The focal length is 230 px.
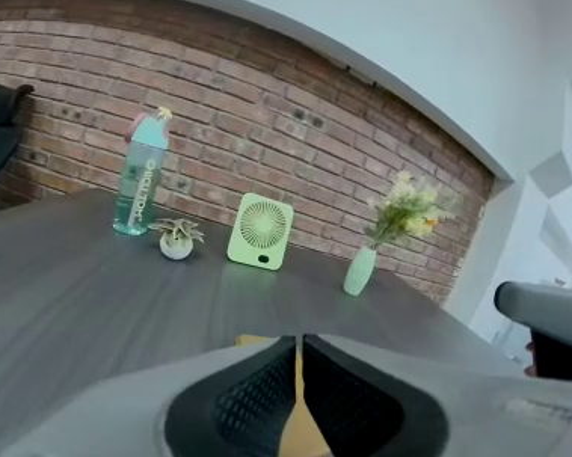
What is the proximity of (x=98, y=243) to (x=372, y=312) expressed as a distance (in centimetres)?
59.5

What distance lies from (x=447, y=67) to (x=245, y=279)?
3.375ft

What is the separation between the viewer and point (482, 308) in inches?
36.65

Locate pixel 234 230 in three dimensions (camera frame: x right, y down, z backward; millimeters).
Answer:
(-120, 4, -527)

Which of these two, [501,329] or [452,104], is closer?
[452,104]

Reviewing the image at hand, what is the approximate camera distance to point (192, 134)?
0.692 meters

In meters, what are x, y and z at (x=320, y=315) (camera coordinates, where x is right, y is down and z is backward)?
(0.065, 0.169, -0.418)

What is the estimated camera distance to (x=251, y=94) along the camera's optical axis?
69.1 centimetres

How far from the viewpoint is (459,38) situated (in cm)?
61.7

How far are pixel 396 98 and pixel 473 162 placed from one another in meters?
0.570

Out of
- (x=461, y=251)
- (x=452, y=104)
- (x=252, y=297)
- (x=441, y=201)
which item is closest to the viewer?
(x=252, y=297)

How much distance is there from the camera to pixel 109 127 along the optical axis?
62.8cm

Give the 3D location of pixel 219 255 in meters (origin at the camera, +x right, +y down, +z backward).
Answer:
(-0.157, 0.064, -0.531)

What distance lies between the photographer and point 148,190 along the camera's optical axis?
0.450m

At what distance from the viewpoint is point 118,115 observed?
24.63 inches

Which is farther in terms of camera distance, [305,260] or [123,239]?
[305,260]

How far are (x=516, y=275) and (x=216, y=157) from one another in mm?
1680

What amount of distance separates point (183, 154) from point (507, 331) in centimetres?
227.5

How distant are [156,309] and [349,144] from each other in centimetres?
78.3

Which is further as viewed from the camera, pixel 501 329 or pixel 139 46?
pixel 501 329

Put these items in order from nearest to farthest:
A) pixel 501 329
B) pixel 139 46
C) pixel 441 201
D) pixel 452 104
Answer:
pixel 441 201, pixel 139 46, pixel 452 104, pixel 501 329

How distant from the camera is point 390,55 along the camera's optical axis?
1.971ft

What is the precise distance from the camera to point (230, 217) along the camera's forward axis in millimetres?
783
